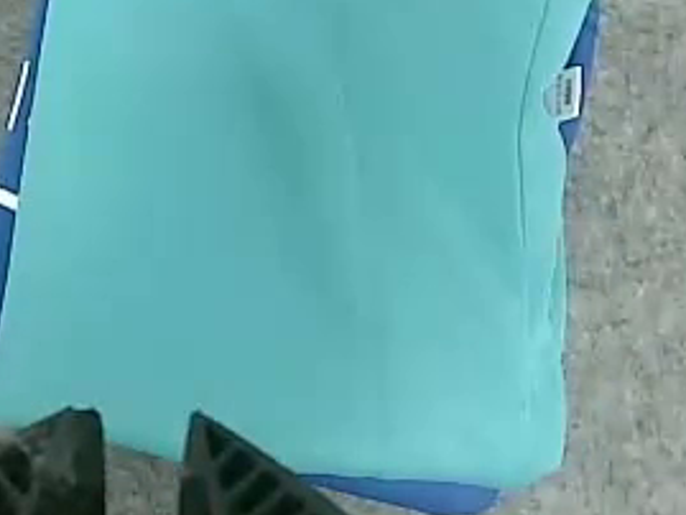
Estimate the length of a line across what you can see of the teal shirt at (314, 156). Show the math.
Real size ≈ 14.4 cm
Endpoints: (17, 79), (565, 222)
Size in pixels = √((565 - 17)² + (222 - 79)²) = 566 px
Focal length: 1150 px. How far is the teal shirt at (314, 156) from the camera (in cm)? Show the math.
Distance from the camera = focal length · real size / size in pixels = 1150 · 14.4 / 566 = 29.3 cm
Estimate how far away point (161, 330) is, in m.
0.281
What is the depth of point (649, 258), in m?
0.355
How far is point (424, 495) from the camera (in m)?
0.304
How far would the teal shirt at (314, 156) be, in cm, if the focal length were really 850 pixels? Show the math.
Distance from the camera = focal length · real size / size in pixels = 850 · 14.4 / 566 = 21.6 cm
